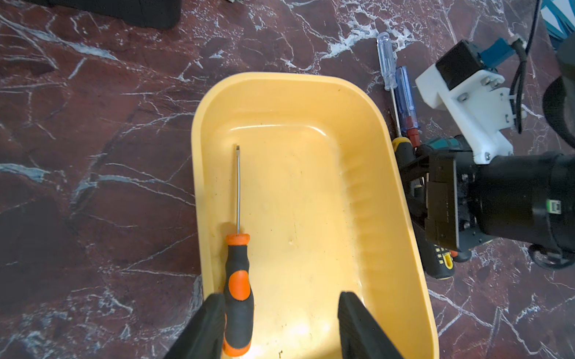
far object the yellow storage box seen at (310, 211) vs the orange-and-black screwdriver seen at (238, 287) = The yellow storage box.
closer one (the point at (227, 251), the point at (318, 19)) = The point at (227, 251).
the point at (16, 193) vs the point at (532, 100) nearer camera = The point at (16, 193).
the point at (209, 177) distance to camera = 0.208 m.
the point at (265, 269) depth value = 0.218 m.
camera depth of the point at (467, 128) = 0.192 m.
